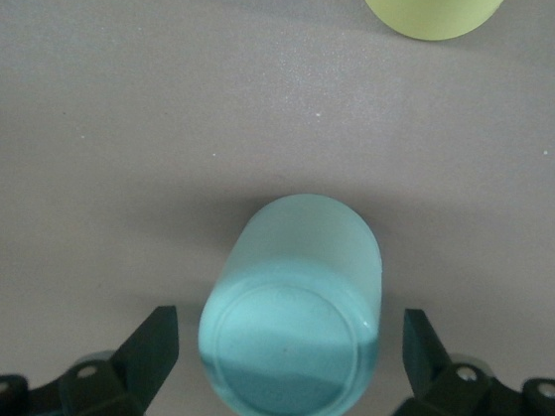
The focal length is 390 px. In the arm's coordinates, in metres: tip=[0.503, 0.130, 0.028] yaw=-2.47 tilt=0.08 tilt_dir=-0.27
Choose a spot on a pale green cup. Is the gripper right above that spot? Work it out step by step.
Pale green cup: pixel (294, 328)
Spot straight below the gripper: (294, 319)
Offset right in the picture ~ 0.005 m
Offset up in the picture ~ 0.021 m, after correcting for the viewing angle (in raw pixels, the point is below the landing spot)
Picture right, in the arm's axes = (cos(yaw), sin(yaw)) = (cos(-2.47), sin(-2.47)) = (-0.783, -0.622)
Picture up, in the arm's axes = (-sin(yaw), cos(yaw)) = (0.622, -0.783)
Move = offset right * picture right + offset up * picture up = 0.005 * (-0.783, -0.622) + 0.021 * (0.622, -0.783) = (0.009, -0.020) m
Goal = tip + move = (0.503, 0.130) + (0.009, -0.020) = (0.512, 0.110) m
Distance to move = sqrt(0.009**2 + (-0.020)**2) = 0.022 m
Lined up (within 0.02 m)? 0.022 >= 0.02, so no
